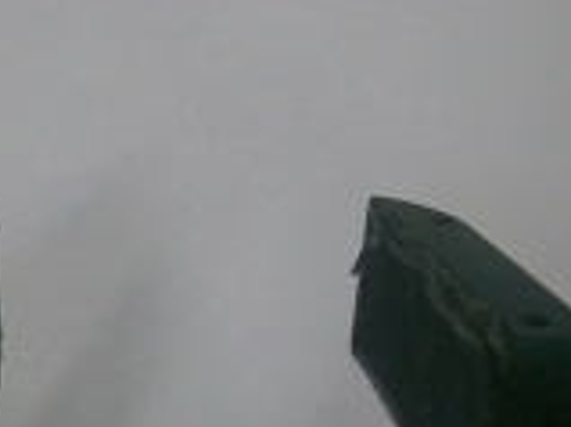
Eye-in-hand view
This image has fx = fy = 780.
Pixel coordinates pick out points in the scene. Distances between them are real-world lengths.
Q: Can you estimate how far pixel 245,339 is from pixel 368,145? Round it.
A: I'd say 2 in.
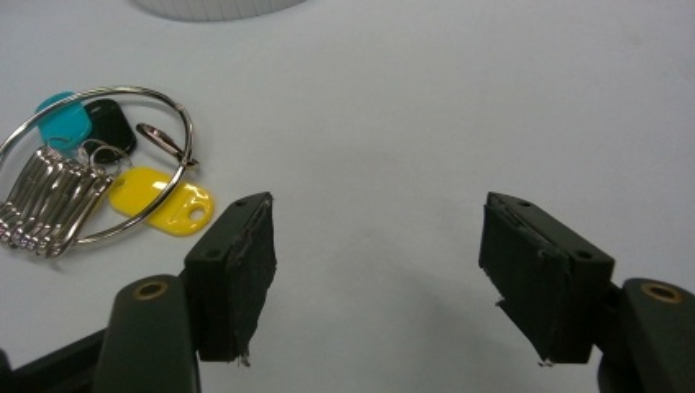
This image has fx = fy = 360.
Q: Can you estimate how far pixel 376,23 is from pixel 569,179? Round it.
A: I'd say 6 in.
